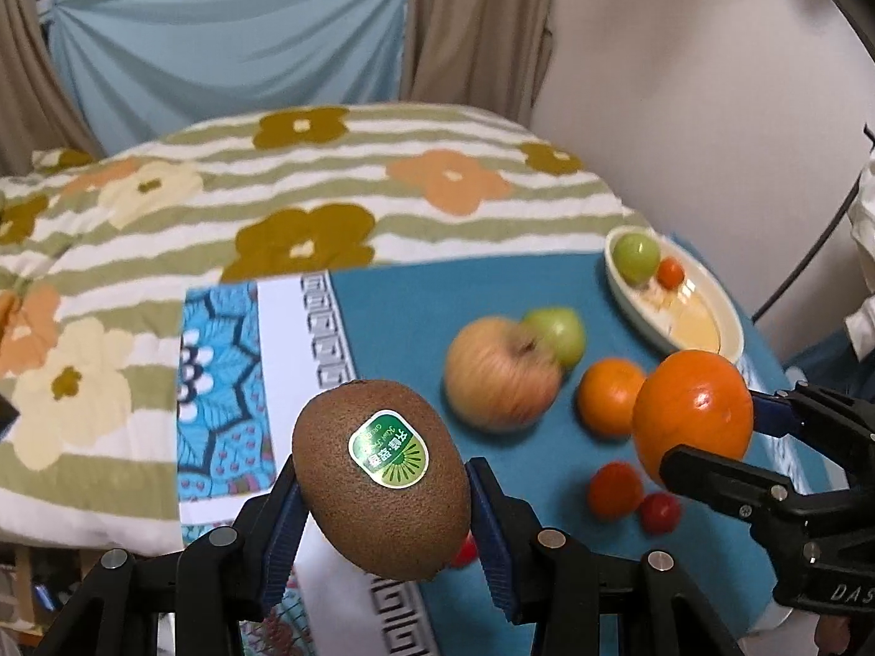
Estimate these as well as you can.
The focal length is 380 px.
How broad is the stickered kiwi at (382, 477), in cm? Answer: 4.4 centimeters
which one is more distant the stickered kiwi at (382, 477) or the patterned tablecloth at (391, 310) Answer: the patterned tablecloth
